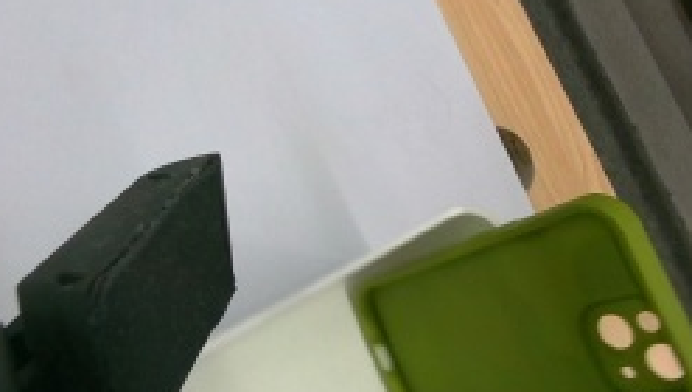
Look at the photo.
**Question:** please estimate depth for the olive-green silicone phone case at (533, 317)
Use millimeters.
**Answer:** 223 mm

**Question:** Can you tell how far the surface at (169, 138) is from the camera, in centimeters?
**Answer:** 29.0 cm

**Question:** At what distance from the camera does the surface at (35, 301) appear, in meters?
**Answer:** 0.068 m

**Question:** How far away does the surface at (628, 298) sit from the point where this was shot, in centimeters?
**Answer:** 19.1 cm

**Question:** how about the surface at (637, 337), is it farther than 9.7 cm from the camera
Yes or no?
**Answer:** yes

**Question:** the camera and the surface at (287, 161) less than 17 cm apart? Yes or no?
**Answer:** no

